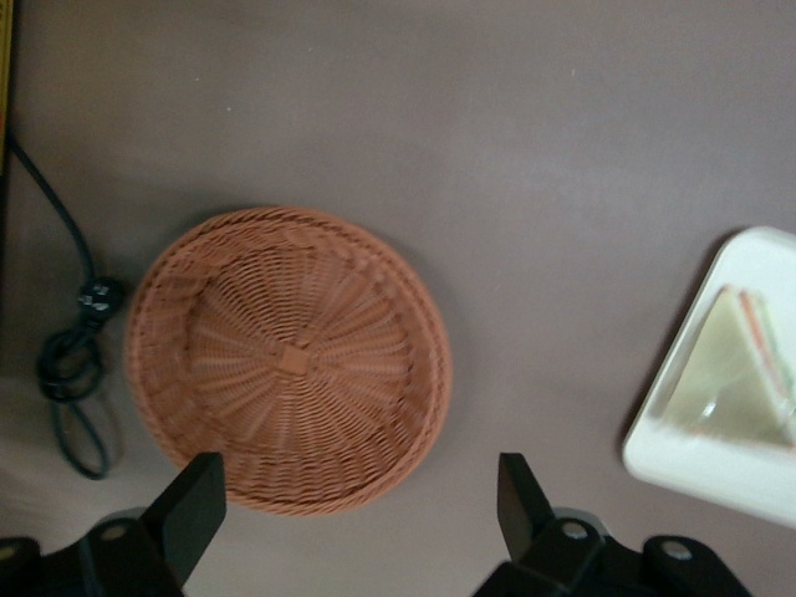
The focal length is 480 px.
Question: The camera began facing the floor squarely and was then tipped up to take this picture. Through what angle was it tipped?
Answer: roughly 14°

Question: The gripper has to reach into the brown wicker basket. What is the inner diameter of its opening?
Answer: roughly 10.7 inches

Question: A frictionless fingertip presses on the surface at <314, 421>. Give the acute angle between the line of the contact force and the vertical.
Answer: roughly 4°

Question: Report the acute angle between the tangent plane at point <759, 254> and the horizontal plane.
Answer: roughly 1°

